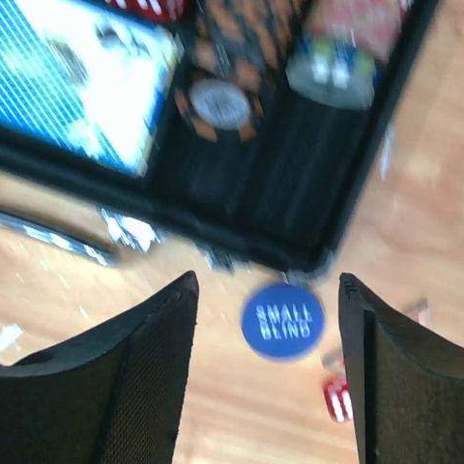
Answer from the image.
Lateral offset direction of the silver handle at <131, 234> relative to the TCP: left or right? left
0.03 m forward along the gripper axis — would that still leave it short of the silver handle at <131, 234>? yep
